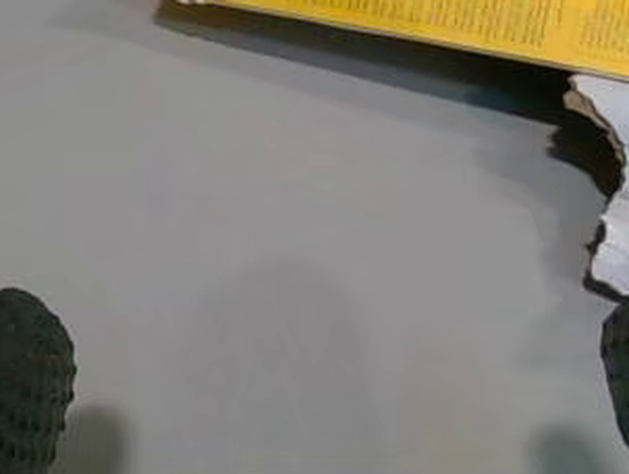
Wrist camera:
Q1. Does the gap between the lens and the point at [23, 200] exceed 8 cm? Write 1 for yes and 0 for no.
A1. 1

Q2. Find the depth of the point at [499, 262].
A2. 17.4 cm

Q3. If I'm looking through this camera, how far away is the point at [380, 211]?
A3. 17.9 cm

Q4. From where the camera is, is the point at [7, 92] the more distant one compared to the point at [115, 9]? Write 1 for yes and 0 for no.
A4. 0

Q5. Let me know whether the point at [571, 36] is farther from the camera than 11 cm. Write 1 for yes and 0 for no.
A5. 1

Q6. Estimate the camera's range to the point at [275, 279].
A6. 15.8 cm

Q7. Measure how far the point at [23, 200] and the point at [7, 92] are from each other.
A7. 3.7 cm

